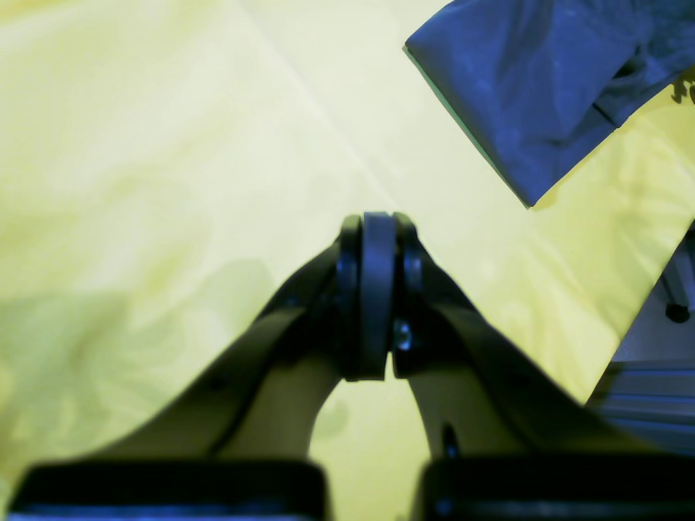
Input: depth from camera for the surface at x=14, y=106
A: 11.0 cm
B: 19.1 cm
Output: B
Input: Relative to the camera, is the surface at x=250, y=411 farther off than the surface at x=312, y=373?
A: No
B: Yes
Output: A
Input: In this photo, does the surface at x=42, y=176 lie less than 13 cm from the point the shot was taken from?
A: Yes
B: No
Output: B
Input: What's the z-distance of the surface at x=574, y=38 from the camera?
A: 10.6 cm
B: 18.5 cm
C: 32.2 cm
D: 6.1 cm
Output: C
Input: Depth of the surface at x=100, y=210 from the viewer?
A: 19.1 cm
B: 40.0 cm
Output: A
Input: How distant is the surface at x=312, y=373 from the surface at x=33, y=159?
A: 18.2 cm
B: 8.5 cm
Output: A
Input: Estimate the camera's range to the surface at x=33, y=159.
A: 18.8 cm
B: 3.0 cm
C: 5.6 cm
D: 10.3 cm
Output: A
